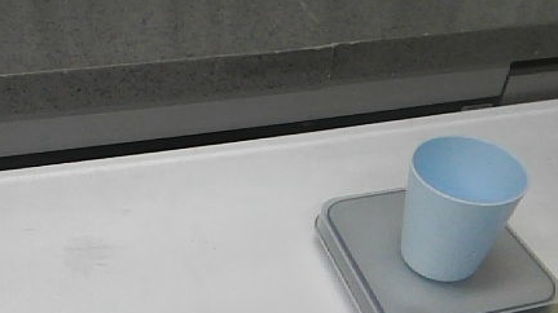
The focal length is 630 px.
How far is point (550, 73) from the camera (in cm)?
71.8
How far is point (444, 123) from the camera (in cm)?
68.7
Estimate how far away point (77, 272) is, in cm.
50.6
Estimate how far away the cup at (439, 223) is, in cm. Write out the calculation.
True size ≈ 10.0 cm
Edges: (413, 268), (487, 142)
Size in pixels = √((487 − 413)² + (268 − 142)²) = 146 px
Distance = focal length × true size ÷ size in pixels = 630 × 10.0 ÷ 146 = 43.2 cm
